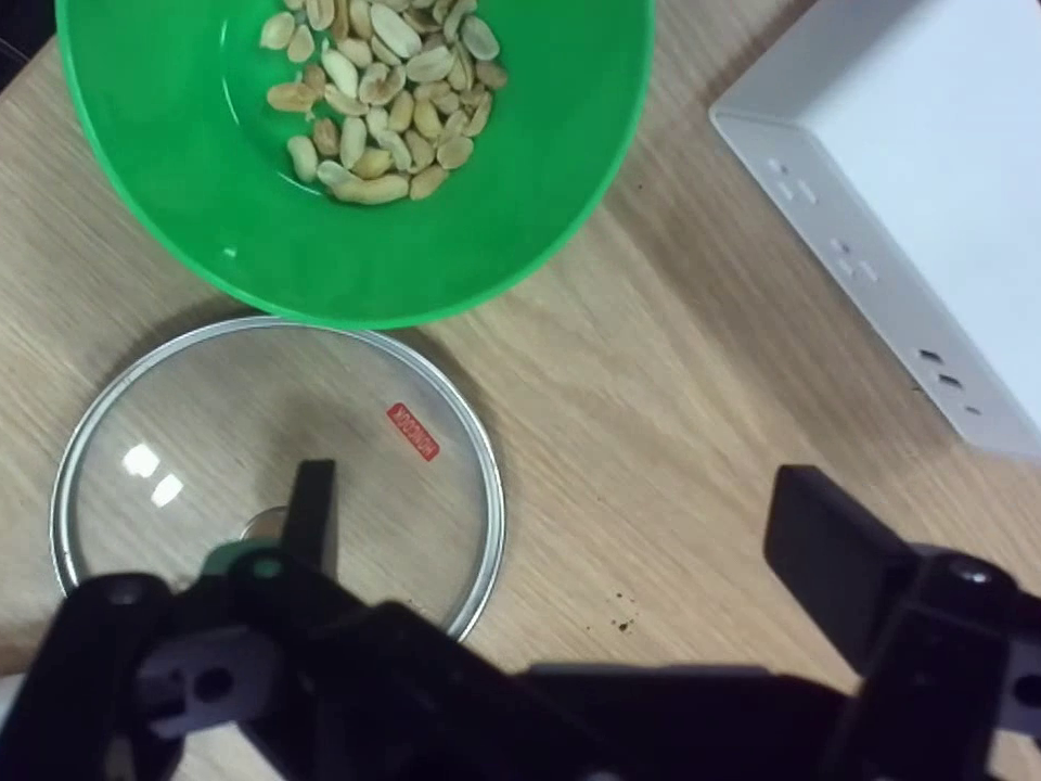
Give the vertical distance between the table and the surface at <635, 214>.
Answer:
0.0 centimetres.
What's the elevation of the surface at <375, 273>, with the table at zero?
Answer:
5.0 centimetres.
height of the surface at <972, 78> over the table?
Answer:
7.2 centimetres.
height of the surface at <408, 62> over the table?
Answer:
2.3 centimetres.
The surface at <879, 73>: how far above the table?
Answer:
7.0 centimetres.
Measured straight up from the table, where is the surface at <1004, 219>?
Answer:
7.0 centimetres.
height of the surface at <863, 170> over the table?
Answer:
6.7 centimetres.
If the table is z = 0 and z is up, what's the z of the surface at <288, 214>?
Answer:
2.5 centimetres.
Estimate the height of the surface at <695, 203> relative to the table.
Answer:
0.0 centimetres.
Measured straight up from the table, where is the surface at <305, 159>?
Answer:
1.7 centimetres.
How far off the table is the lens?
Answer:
29.9 centimetres.
